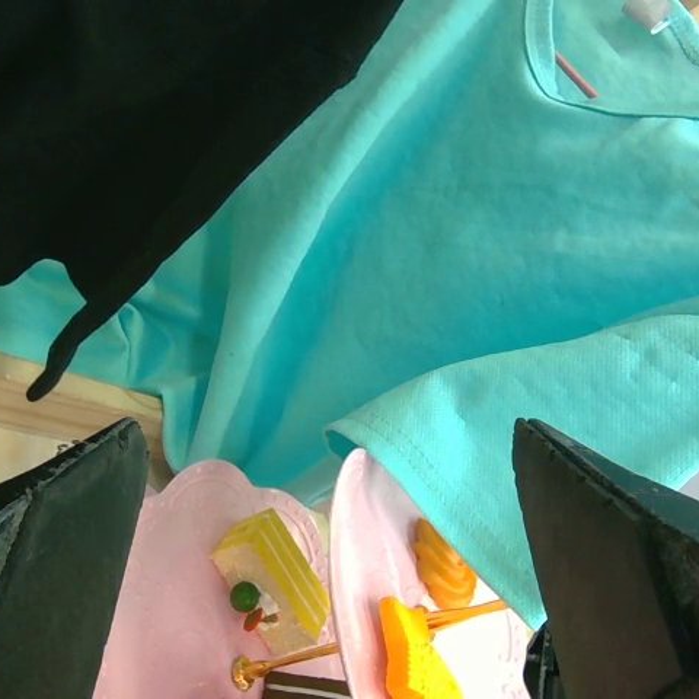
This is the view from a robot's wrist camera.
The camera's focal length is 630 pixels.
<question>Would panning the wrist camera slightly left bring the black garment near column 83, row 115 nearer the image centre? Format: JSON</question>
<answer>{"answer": "yes"}</answer>
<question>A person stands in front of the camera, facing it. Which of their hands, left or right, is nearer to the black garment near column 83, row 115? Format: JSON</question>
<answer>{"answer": "right"}</answer>
